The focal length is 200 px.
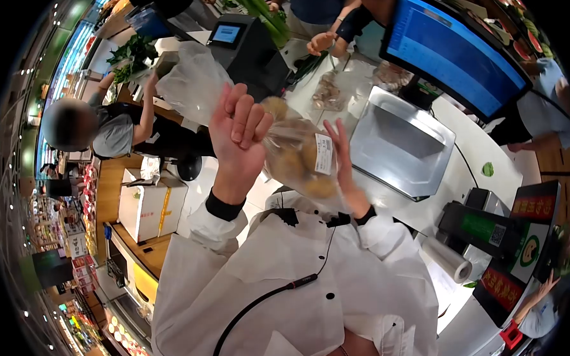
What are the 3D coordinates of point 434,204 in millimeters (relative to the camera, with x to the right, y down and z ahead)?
(628, 102, 641)

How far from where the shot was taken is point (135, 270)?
1.099m

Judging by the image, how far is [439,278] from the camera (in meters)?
0.604

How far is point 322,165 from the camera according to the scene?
26.8cm

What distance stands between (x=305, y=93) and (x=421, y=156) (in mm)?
538

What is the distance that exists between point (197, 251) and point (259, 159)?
0.630ft

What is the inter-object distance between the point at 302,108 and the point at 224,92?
2.080 feet

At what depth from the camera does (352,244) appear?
0.444 m

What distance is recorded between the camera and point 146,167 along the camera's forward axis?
4.562 feet

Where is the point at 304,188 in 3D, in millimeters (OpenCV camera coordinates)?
(29, 15, 298)

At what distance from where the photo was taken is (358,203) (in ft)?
1.338

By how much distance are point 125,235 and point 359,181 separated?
6.758 feet

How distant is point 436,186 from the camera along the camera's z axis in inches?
20.67

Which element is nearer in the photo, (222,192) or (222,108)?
(222,108)

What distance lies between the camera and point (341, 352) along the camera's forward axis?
145 mm

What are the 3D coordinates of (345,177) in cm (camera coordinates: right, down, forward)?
(11.0, -0.1, 34.3)

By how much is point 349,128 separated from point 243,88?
0.617 meters

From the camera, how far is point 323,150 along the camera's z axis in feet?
0.897

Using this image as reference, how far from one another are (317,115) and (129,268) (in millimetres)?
1807
